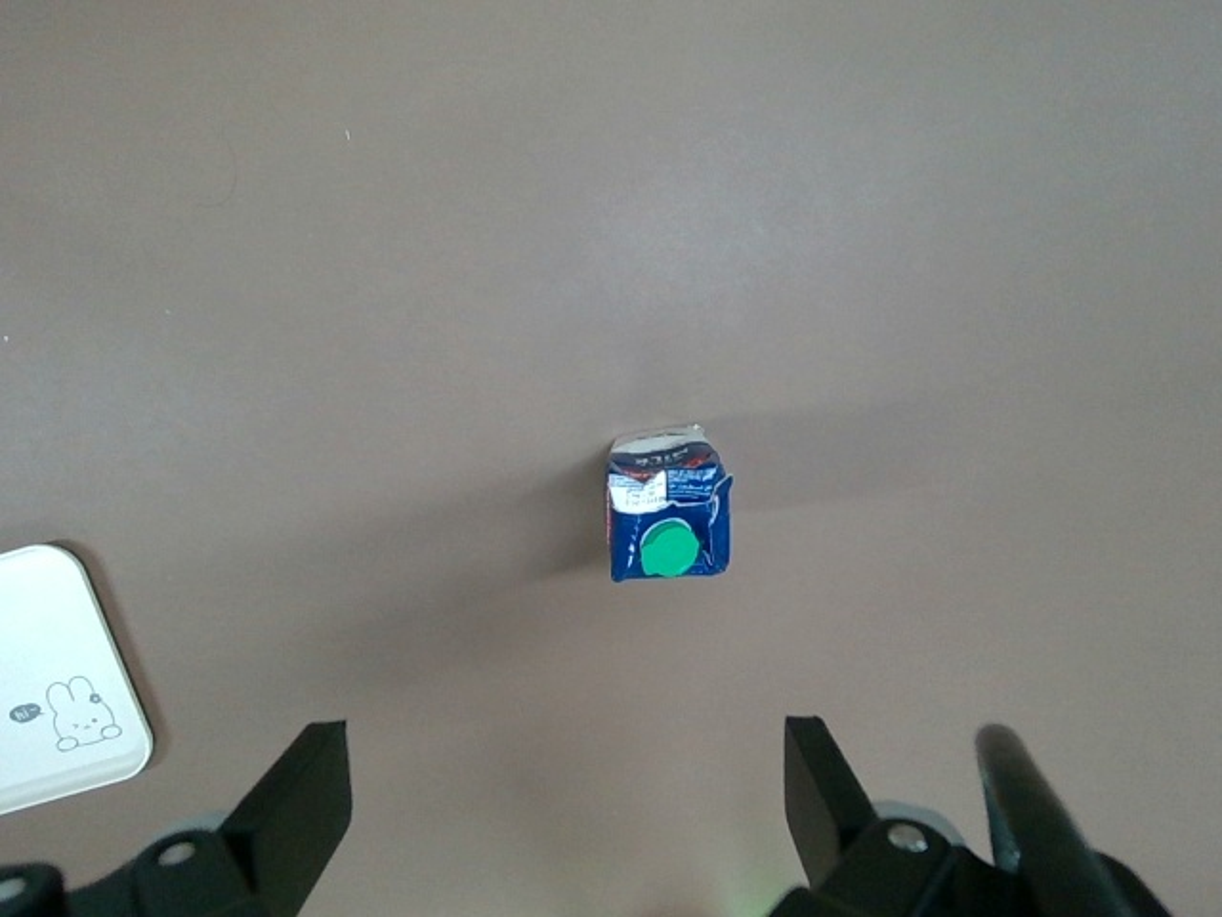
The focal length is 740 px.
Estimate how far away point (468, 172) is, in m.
0.578
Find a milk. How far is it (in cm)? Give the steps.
Pixel: (667, 509)
Edges: (607, 506), (729, 498)
Span in pixels = √((729 − 607)² + (506 − 498)²) = 122 px
Real span ≈ 7.2 cm
Depth = focal length × real span ÷ span in pixels = 740 × 7.2 ÷ 122 = 43.7 cm
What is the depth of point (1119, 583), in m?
0.632
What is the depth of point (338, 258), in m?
0.589
